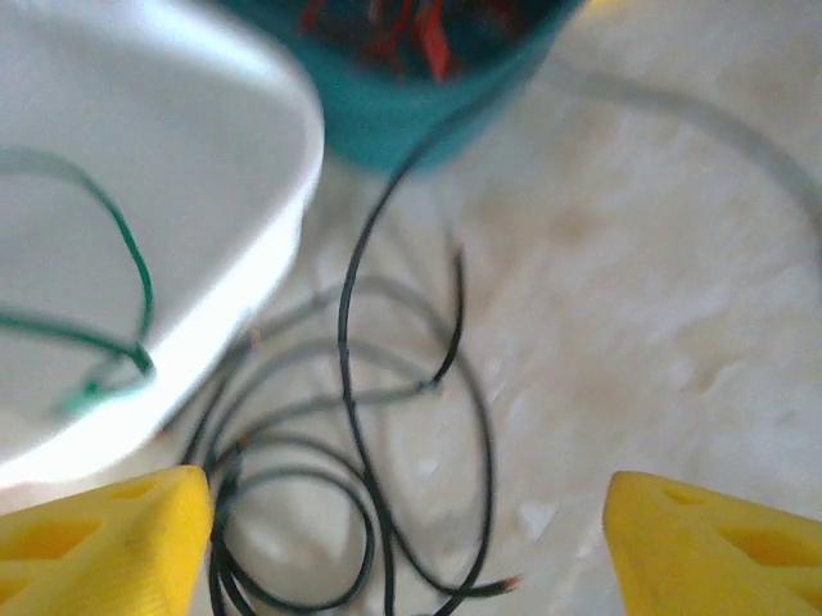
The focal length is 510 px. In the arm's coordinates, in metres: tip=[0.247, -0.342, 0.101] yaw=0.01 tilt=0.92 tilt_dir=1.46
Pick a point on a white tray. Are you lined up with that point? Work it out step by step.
White tray: at (189, 116)
Going straight down, the gripper lands at: (366, 525)
Error right in the image ≈ -0.082 m
Error up in the image ≈ 0.159 m
Image right, in the arm's axes = (cos(yaw), sin(yaw)) = (cos(0.01), sin(0.01)) = (1.000, 0.010)
Image up, in the arm's axes = (-sin(yaw), cos(yaw)) = (-0.010, 1.000)
Move = error right × image right + error up × image up = -0.082 × (1.000, 0.010) + 0.159 × (-0.010, 1.000) = (-0.084, 0.158) m
Goal = tip + move = (0.247, -0.342) + (-0.084, 0.158) = (0.163, -0.184) m
Length of the move = √((-0.084)² + 0.158²) = 0.179 m
Lined up (within 0.02 m)? 0.179 ≥ 0.02, so no
